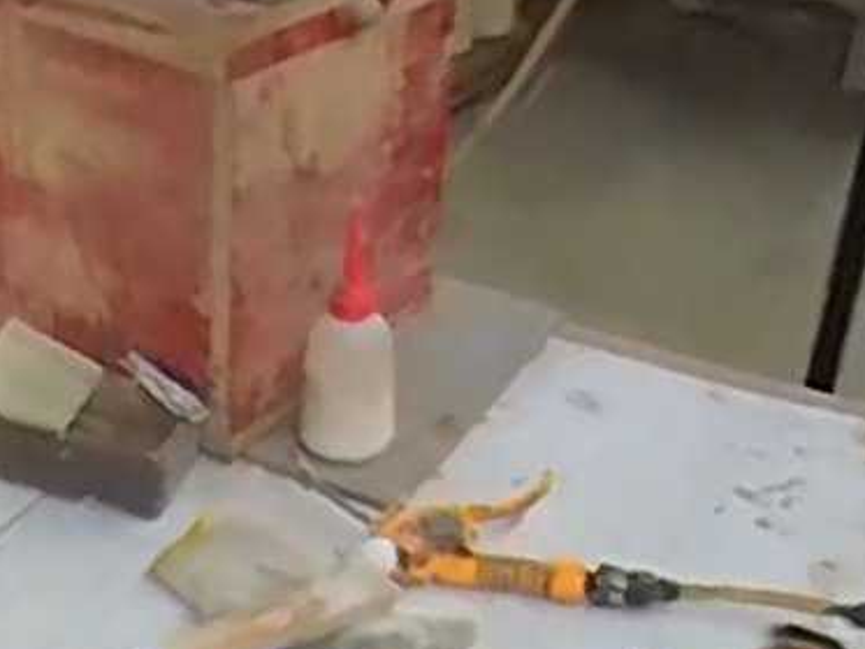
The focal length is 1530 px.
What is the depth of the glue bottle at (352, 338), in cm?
100.9
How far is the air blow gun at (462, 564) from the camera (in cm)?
95.1
